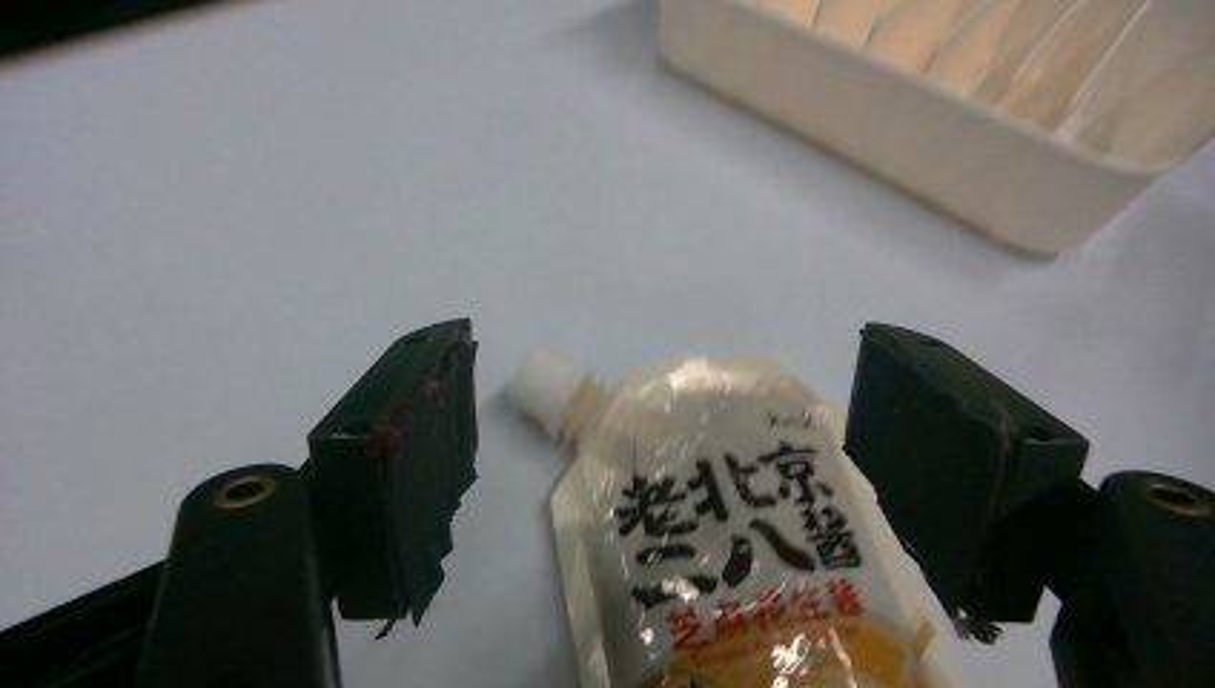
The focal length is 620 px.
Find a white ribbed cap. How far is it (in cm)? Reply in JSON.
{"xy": [543, 385], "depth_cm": 18.8}
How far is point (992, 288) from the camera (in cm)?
24.1
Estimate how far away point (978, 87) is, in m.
0.267
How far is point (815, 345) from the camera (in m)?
0.213
